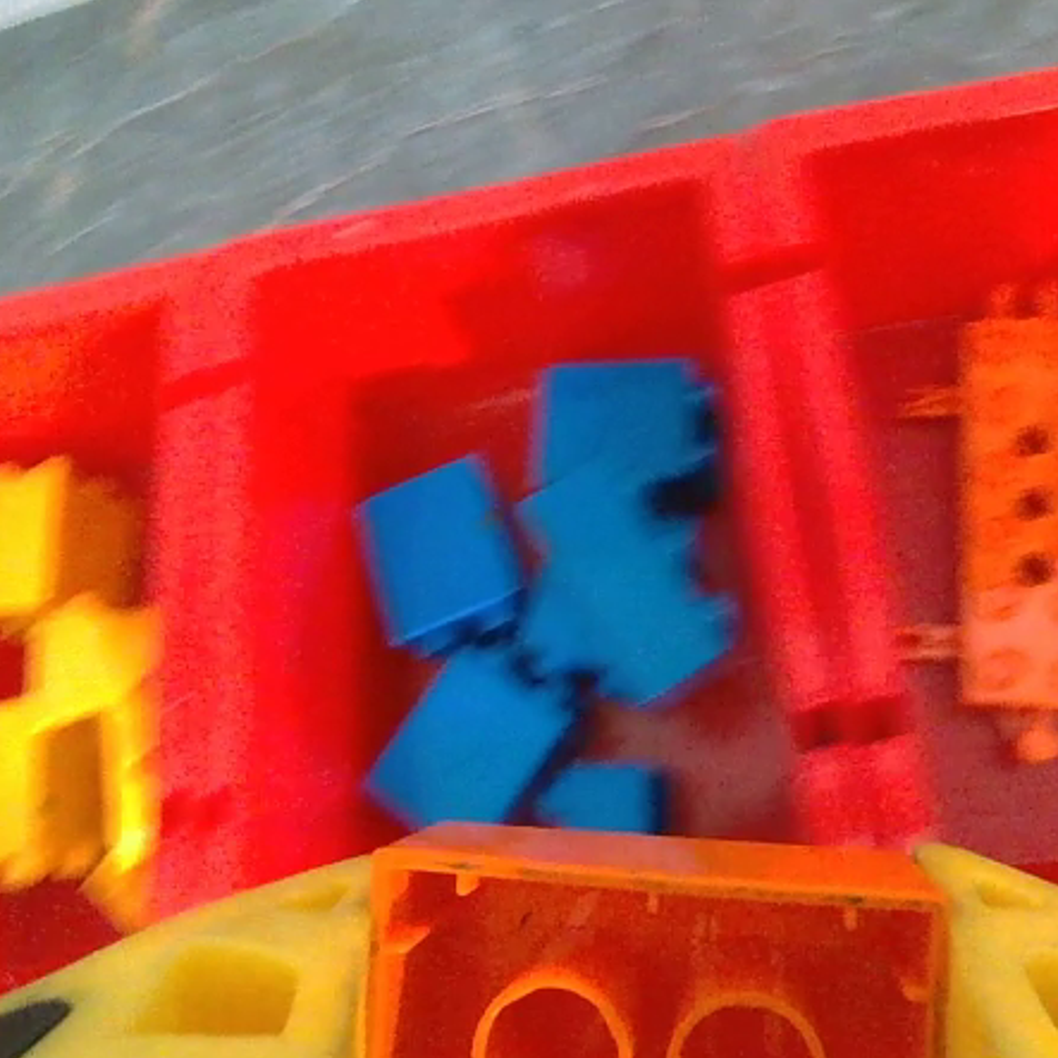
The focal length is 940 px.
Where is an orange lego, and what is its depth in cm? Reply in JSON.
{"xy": [1035, 643], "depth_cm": 21.0}
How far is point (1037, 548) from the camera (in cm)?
21.5
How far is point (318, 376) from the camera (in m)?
0.224
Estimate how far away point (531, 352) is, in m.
0.244
